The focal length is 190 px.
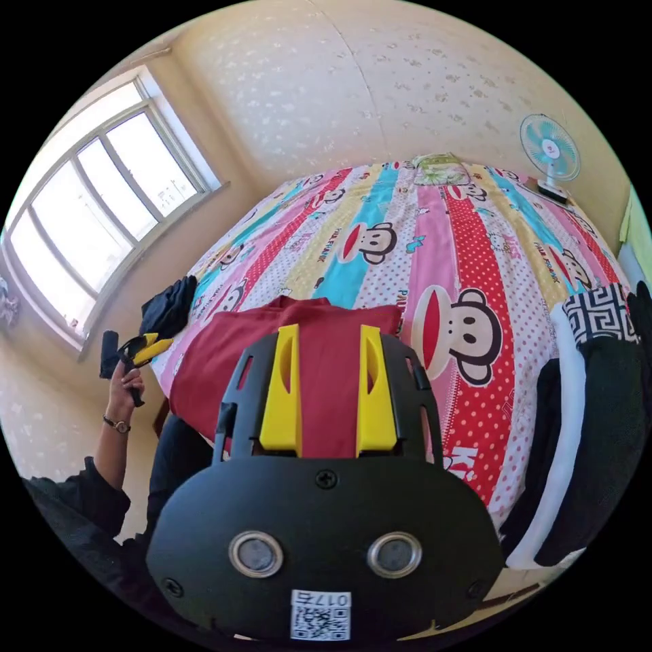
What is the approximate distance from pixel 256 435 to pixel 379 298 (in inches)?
15.15

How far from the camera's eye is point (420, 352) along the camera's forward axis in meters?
0.300

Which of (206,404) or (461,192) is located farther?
(461,192)

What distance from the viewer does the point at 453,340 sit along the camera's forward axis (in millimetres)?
289

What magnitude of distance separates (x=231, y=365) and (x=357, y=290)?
331mm

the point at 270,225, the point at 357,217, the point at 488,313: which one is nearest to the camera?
the point at 488,313

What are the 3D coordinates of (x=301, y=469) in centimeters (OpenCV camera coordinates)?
(-0.7, 4.0, 4.6)

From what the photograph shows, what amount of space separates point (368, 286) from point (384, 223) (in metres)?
0.291

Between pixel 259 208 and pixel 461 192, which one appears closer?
pixel 461 192

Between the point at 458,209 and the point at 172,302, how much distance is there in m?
1.131

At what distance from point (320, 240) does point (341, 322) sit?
0.373 metres

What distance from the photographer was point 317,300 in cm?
42.3

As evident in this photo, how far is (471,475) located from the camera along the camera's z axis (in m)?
0.166

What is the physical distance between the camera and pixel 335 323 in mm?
357

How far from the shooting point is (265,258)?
649 mm

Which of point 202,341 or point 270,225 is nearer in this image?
point 202,341

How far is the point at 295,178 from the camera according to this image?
1.310 m

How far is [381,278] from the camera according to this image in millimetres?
428

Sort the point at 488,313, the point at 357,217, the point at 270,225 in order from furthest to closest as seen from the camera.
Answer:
the point at 270,225, the point at 357,217, the point at 488,313

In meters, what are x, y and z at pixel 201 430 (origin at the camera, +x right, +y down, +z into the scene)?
(-0.268, 0.212, 0.326)

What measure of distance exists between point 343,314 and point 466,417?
276 millimetres

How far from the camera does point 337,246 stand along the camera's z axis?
542 millimetres

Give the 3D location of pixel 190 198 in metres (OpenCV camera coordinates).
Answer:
(-1.279, -1.256, 1.258)
